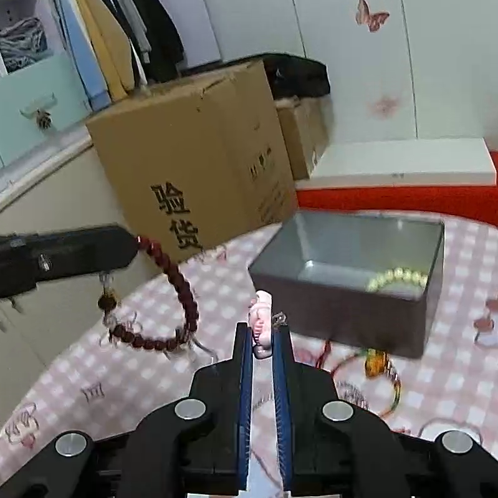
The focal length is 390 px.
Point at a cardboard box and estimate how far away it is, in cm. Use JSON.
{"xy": [199, 184], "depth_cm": 96.0}
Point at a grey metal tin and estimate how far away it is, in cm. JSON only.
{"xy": [348, 290], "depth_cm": 25.9}
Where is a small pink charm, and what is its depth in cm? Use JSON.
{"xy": [261, 321], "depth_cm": 12.3}
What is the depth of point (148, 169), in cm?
99.1
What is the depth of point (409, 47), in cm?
116.5
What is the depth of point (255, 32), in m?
1.33
